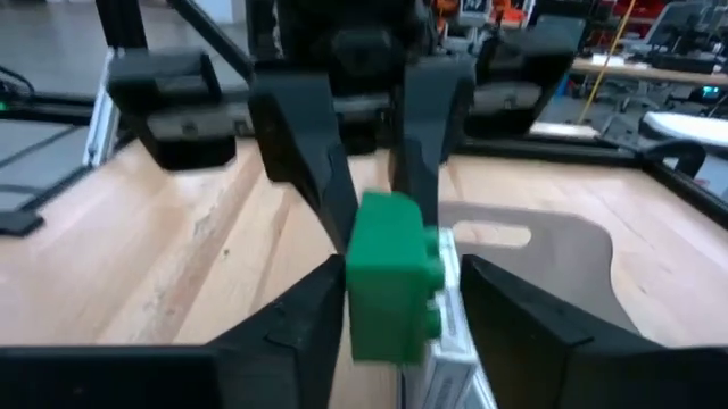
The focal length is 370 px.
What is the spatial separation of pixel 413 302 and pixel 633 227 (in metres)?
0.424

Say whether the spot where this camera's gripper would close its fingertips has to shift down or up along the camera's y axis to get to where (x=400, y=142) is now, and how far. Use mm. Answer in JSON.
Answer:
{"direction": "up", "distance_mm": 42}

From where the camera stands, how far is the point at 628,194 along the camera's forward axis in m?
0.469

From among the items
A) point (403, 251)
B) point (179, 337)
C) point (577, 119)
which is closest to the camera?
point (403, 251)

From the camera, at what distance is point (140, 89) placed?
5.14 inches

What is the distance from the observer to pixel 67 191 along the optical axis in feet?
1.216

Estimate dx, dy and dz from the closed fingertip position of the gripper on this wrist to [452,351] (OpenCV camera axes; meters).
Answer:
(0.024, 0.040, 0.039)

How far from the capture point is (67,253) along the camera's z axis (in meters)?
0.295

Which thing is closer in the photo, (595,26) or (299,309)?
(299,309)

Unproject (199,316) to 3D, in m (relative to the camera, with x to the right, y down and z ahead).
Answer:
(-0.116, 0.077, 0.256)

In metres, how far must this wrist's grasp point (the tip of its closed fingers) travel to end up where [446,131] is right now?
0.060

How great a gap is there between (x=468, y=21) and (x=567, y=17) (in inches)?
19.35

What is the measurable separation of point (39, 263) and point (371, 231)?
317 millimetres

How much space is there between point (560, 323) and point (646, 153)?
60.6 centimetres

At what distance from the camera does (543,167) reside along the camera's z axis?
51.9 centimetres

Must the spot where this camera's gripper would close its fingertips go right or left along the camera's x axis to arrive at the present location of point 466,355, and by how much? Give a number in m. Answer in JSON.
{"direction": "right", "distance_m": 0.030}

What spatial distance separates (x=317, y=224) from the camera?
36.2 cm

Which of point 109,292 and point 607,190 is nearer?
point 109,292

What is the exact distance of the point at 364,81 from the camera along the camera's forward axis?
153mm

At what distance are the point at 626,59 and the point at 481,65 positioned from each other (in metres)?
2.388

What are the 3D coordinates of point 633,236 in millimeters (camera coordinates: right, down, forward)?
(284, 33, 388)

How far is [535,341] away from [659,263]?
382 mm

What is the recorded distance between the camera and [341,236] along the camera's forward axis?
12.2cm

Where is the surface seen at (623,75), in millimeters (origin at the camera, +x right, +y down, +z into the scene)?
(1293, -656, 1828)

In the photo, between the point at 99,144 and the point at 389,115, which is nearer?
the point at 389,115

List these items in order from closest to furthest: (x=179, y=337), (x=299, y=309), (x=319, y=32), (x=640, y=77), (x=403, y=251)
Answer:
(x=299, y=309) → (x=403, y=251) → (x=319, y=32) → (x=179, y=337) → (x=640, y=77)

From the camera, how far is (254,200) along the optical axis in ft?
1.272
